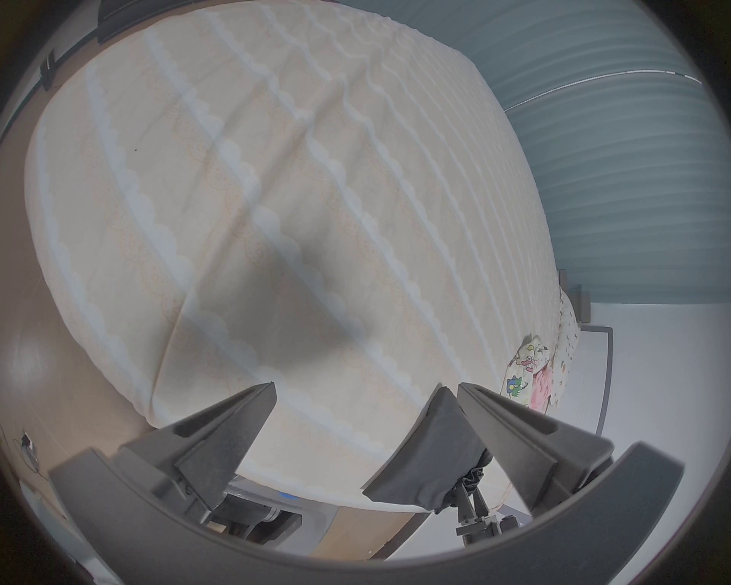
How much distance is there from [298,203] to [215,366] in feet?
0.436

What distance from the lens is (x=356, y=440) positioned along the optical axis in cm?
17.0

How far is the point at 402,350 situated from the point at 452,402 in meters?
0.130

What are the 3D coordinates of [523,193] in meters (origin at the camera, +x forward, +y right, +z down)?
(0.538, 0.568, -0.354)

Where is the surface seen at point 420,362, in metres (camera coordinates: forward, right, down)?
(0.217, 0.066, 0.081)

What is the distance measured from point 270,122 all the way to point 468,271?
0.301 m

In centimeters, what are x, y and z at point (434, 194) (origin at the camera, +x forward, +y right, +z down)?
(23.3, 9.1, -12.8)

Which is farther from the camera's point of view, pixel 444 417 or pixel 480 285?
pixel 480 285

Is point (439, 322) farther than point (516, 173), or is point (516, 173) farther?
point (516, 173)

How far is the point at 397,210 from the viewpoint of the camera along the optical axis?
0.198 m

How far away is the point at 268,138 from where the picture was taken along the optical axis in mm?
126

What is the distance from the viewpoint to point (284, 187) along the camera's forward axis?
0.135 m

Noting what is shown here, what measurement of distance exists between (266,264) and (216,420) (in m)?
0.105

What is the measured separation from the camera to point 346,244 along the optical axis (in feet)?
0.545

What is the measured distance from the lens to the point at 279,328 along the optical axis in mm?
136

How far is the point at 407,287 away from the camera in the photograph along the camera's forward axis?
20.5cm

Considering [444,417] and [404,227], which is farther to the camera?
[444,417]

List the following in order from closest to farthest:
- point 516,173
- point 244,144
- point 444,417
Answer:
point 244,144 → point 444,417 → point 516,173

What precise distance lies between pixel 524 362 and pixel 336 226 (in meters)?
0.546

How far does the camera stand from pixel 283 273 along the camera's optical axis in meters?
0.138

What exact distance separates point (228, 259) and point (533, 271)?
78.9 centimetres

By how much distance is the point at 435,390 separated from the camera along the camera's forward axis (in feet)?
0.771

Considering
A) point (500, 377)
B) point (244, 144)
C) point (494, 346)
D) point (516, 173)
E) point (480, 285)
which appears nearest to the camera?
point (244, 144)
